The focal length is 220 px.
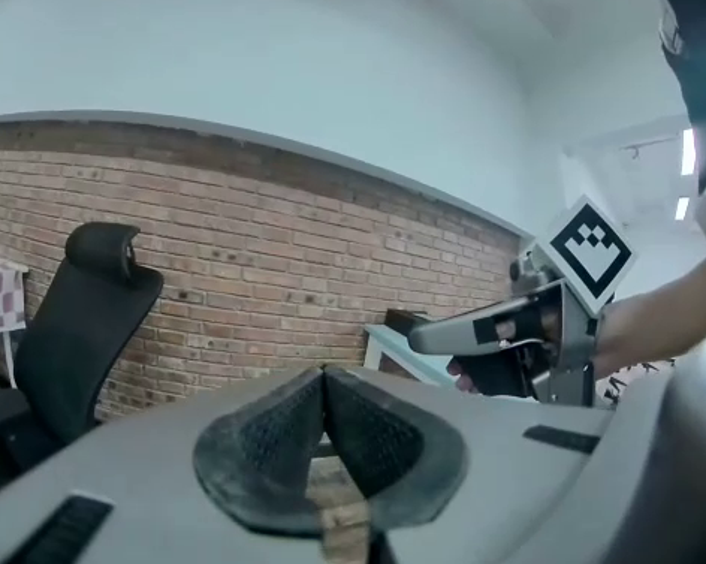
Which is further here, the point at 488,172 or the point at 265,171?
the point at 488,172

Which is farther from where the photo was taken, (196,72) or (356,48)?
(356,48)

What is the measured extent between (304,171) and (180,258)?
2.025 feet

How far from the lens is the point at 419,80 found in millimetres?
897

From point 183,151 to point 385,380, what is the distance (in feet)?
3.363

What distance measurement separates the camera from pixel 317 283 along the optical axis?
0.948 m

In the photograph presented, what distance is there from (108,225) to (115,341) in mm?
387

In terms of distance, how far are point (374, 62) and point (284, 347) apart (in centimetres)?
138.2

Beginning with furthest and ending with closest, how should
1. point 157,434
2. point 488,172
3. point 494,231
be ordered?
point 494,231
point 488,172
point 157,434

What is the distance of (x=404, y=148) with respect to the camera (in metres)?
0.897

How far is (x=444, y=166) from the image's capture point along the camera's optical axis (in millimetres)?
1003

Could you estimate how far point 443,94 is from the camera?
3.176ft

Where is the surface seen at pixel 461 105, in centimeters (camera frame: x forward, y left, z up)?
(102.8, -65.9, 97.9)

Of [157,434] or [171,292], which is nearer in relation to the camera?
[157,434]

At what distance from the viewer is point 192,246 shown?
71.8 cm

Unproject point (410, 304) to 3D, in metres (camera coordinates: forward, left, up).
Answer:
(1.165, -0.295, -0.116)

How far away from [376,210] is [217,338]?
0.891m

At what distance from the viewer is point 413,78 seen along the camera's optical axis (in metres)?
0.882

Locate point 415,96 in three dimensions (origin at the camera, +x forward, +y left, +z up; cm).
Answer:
(89.4, -33.6, 89.3)

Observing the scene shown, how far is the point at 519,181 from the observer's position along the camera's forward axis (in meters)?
1.306

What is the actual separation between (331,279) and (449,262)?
0.705m

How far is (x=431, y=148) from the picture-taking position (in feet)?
3.150

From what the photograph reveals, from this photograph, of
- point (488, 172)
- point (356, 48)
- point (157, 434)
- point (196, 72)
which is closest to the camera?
point (157, 434)
